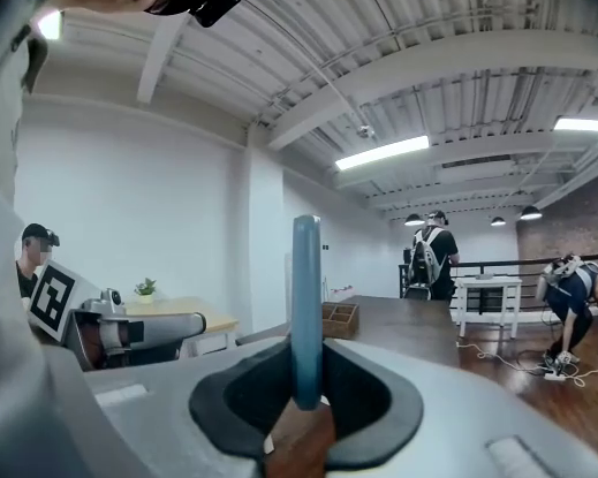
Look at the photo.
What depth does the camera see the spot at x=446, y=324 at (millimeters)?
Roughly 627 mm
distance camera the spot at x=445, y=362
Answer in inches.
Roughly 14.0 in
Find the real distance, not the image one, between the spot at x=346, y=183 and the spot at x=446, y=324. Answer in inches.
Roughly 127.0 in
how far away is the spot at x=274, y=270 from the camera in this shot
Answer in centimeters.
Roughly 216.2 cm
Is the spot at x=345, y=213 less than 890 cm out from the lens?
Yes
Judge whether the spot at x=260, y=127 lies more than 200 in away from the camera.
No
